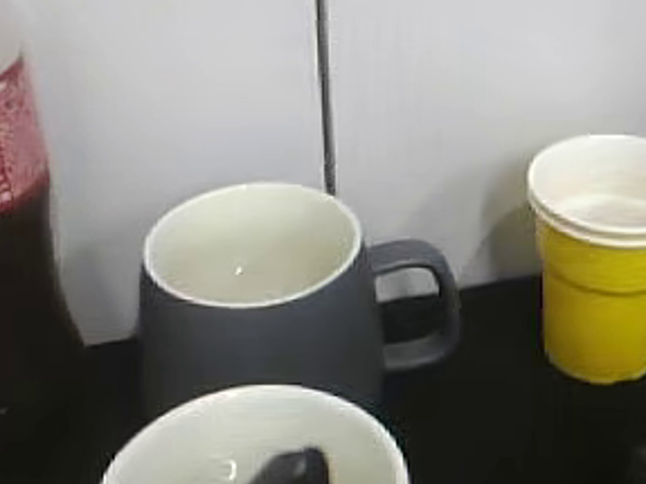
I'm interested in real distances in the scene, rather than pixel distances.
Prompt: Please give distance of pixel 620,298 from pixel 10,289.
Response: 21.5 centimetres

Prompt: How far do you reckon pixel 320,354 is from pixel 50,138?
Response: 13.4 centimetres

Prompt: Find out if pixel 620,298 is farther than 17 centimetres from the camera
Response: Yes

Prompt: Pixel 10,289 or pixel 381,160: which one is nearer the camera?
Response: Pixel 10,289

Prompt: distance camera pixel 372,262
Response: 40.4 centimetres

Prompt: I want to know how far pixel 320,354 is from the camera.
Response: 37.4 centimetres

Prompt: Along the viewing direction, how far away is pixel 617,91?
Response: 45.5 centimetres

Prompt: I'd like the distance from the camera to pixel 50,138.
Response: 42.4 centimetres

